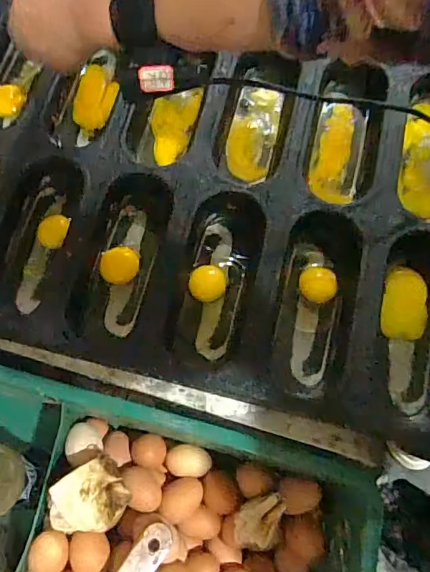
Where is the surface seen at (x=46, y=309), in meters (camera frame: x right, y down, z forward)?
(-0.173, 0.024, 0.488)

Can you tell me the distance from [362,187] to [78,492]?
0.434m

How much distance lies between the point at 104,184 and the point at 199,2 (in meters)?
0.210

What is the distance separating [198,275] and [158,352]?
0.289 ft

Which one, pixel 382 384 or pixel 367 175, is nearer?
pixel 382 384

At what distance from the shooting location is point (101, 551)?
0.484 metres

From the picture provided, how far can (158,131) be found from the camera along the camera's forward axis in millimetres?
563

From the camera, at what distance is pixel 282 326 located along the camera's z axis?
48.9cm

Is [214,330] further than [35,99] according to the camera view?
No

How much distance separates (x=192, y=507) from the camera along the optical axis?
0.541m

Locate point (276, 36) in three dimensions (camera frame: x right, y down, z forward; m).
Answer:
(0.042, -0.172, 0.343)

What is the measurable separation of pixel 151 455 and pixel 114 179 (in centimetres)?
31.3

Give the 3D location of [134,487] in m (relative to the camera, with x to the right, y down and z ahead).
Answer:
(-0.089, 0.220, 0.526)

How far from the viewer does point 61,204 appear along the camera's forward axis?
520mm

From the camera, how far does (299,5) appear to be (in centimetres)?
31.7

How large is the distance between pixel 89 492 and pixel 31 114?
421 millimetres

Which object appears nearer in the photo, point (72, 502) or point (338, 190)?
point (72, 502)

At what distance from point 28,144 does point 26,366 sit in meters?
0.251

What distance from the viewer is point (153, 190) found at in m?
0.502

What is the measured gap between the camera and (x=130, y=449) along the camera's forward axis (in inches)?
22.12

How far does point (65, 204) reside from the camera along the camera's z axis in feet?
1.706
